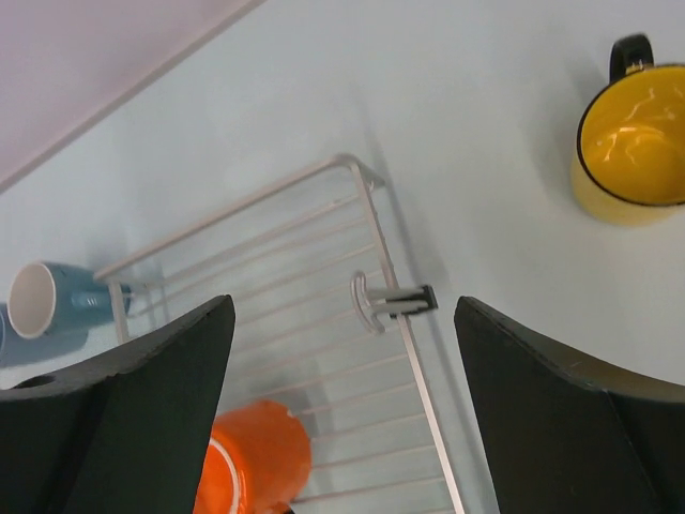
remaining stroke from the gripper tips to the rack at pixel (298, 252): 0.197 m
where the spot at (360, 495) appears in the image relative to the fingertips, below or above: below
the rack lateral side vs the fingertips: left
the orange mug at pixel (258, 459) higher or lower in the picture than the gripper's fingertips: lower
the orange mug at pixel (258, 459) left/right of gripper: left
